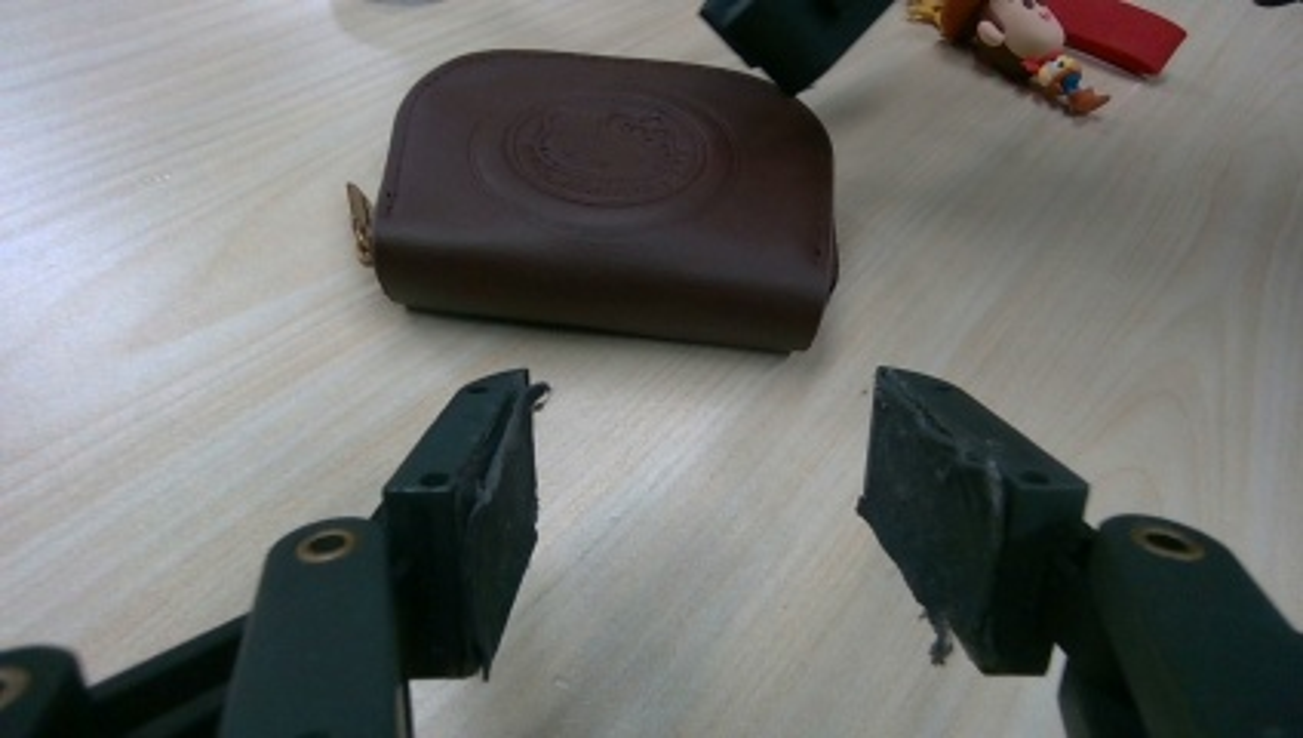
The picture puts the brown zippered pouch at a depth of 14.9 cm.
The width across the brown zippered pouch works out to 10.2 cm.
